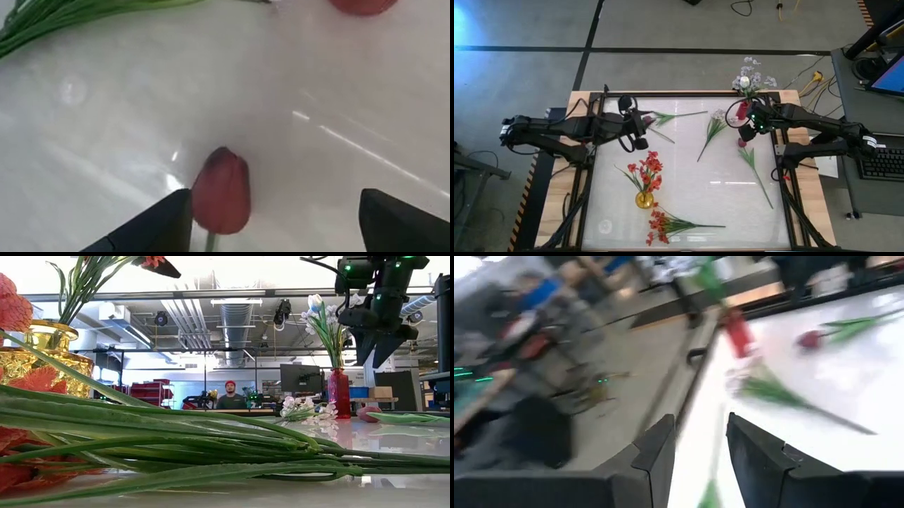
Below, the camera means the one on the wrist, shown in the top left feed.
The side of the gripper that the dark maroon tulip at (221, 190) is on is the left.
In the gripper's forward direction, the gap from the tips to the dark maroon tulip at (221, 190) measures 3.2 inches.
